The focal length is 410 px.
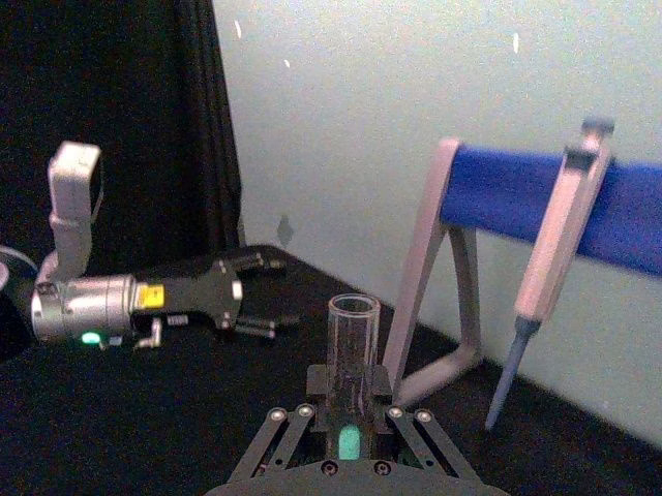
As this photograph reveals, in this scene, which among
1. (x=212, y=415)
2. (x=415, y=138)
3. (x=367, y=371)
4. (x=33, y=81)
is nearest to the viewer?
(x=367, y=371)

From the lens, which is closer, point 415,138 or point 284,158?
point 415,138

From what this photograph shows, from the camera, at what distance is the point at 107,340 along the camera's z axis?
37.7 cm

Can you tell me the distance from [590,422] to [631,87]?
1.049 ft

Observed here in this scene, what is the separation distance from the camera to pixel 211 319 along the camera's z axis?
36.9cm

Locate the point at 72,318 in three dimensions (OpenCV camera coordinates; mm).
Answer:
(-217, 60, 343)

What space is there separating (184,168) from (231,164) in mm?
109

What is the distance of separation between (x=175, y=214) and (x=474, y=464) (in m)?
0.83

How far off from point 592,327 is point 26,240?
951mm

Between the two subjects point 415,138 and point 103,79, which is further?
point 103,79

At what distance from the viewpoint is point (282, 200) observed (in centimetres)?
85.8

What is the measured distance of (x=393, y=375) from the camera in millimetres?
408

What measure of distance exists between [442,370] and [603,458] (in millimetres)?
165

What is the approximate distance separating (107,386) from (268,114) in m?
0.57

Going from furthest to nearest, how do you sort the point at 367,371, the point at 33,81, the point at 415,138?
the point at 33,81
the point at 415,138
the point at 367,371

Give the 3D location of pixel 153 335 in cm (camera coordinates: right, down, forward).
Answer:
(-15.3, 7.6, 35.4)

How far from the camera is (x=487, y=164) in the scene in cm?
34.2

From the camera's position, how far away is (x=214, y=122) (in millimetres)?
937

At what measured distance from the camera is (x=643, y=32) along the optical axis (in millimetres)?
327

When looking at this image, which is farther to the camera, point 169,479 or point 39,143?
point 39,143

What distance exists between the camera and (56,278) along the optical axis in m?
0.33

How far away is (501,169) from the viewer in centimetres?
33.2

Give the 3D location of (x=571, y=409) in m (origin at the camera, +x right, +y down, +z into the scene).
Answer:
(0.255, 0.170, 0.424)
